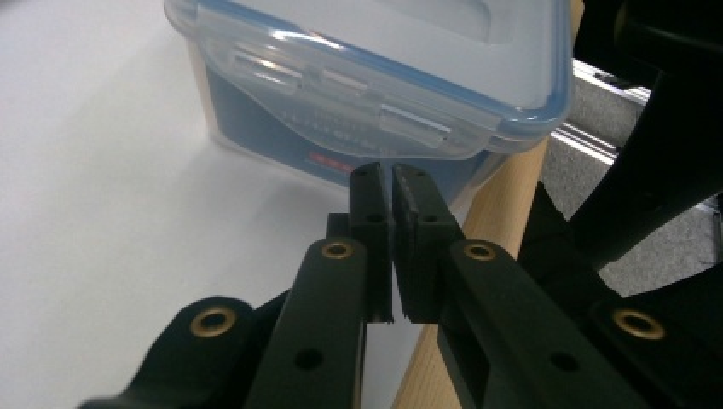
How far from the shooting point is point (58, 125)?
14.8 cm

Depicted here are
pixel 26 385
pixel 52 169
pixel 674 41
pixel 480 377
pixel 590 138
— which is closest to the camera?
pixel 480 377

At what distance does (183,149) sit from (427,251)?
119mm

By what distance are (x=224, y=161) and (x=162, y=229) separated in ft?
0.121

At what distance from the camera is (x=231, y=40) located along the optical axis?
10.8 centimetres

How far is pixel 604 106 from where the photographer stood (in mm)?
1221

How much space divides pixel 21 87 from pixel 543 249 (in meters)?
0.324

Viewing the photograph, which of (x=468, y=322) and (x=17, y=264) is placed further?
(x=17, y=264)

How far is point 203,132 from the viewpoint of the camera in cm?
16.0

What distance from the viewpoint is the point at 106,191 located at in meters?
0.138

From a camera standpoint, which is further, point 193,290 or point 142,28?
point 142,28

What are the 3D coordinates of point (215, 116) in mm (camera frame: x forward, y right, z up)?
(149, -59, 36)

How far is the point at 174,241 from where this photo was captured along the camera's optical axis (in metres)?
0.133

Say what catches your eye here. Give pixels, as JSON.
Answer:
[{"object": "container", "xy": [375, 77]}]

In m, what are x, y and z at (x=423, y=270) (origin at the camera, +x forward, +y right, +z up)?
(0.083, 0.014, -0.015)

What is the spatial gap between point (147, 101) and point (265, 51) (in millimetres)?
86

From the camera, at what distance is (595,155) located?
3.569 feet

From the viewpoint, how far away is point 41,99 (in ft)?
0.499
